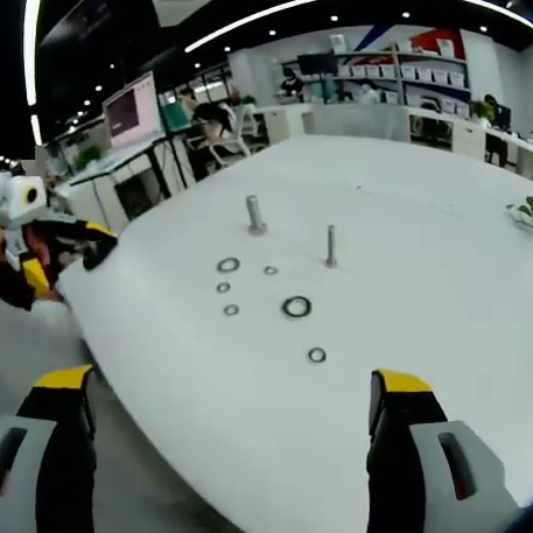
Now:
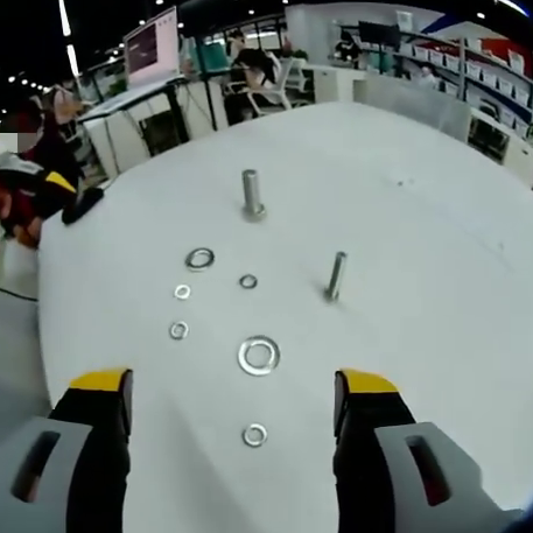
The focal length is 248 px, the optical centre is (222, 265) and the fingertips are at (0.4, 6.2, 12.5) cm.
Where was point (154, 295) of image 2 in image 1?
[201, 295]
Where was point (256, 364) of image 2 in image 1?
[297, 313]
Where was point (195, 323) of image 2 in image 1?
[241, 303]
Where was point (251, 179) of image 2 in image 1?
[253, 202]
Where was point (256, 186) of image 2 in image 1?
[257, 207]
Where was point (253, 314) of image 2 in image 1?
[282, 287]
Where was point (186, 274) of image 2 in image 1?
[221, 276]
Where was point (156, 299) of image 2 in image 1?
[204, 297]
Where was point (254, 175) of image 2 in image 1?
[255, 199]
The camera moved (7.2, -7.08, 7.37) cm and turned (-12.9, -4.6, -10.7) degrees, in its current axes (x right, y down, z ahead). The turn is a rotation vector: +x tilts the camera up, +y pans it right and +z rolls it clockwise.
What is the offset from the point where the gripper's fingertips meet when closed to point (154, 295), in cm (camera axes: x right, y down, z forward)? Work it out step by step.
Match in image 1: (201, 295)
Lens distortion: small
With the camera's turn undone = (201, 295) rotated by (12.9, 4.6, 10.7) degrees = (221, 237)
Shift in x = 221 − 154 = 67 px
Pixels from centre = 221 − 222 = -1 px
Depth = (focal length × move right − pixels from centre × move ahead) ÷ shift = (248 × 7.2 − (-1) × 7.37) ÷ 67 = (1785.6 − (-7.37)) ÷ 67 = 1792.97 ÷ 67 = 26.8 cm
Right of the camera ≈ -7.6 cm
Down from the camera ≈ 3.4 cm
From the fingertips = (right, down, depth) − fingertips = (-7.6, 3.4, 26.8) − (0.4, 6.2, 12.5) = (-8.0, -2.8, 14.3) cm
Would the fingertips close on that exact spot? no
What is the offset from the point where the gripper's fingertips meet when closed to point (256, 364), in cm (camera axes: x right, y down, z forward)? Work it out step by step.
Match in image 1: (297, 313)
Lens distortion: small
With the camera's turn undone = (297, 313) rotated by (12.9, 4.6, 10.7) degrees = (312, 272)
Shift in y = 272 − 364 = -92 px
Pixels from centre = 272 − 265 = 7 px
Depth = (focal length × move down − pixels from centre × move ahead) ÷ shift = (248 × (-7.08) − 7 × 7.37) ÷ (-92) = (-1755.84 − 51.59) ÷ (-92) = -1807.43 ÷ (-92) = 19.6 cm
Right of the camera ≈ 2.9 cm
Down from the camera ≈ 8.4 cm
From the fingertips = (right, down, depth) − fingertips = (2.9, 8.4, 19.6) − (0.4, 6.2, 12.5) = (2.5, 2.2, 7.1) cm
Would the fingertips close on that exact spot? no
